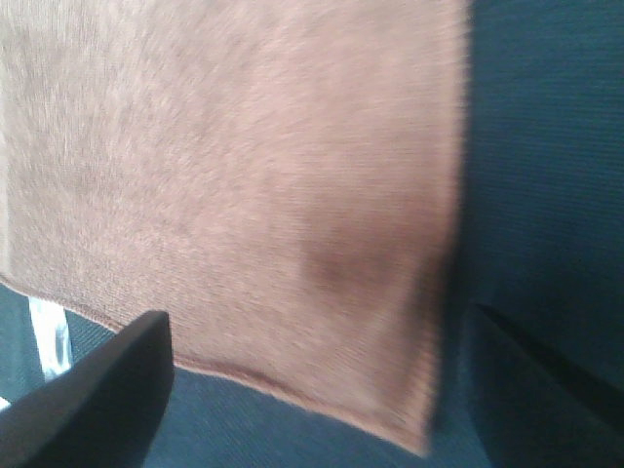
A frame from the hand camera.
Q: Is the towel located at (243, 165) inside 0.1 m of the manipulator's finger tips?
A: Yes.
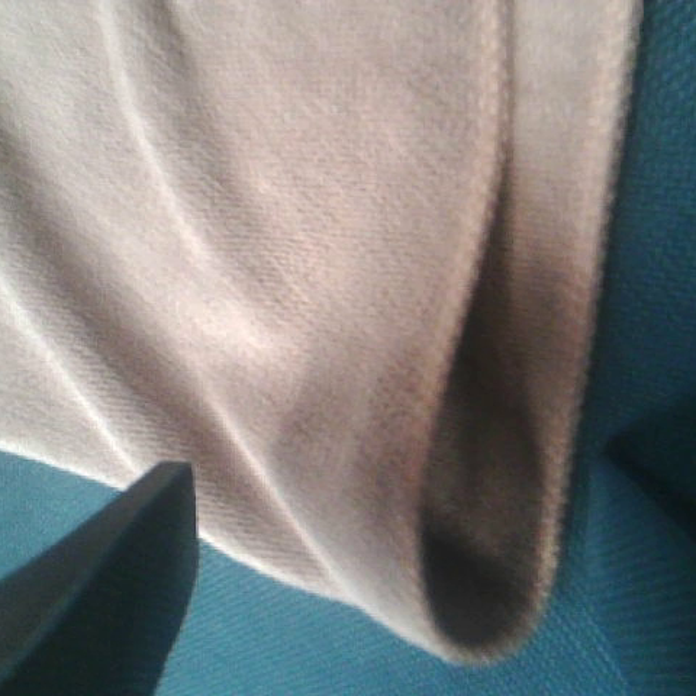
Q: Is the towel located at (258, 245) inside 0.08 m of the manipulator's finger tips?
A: Yes.
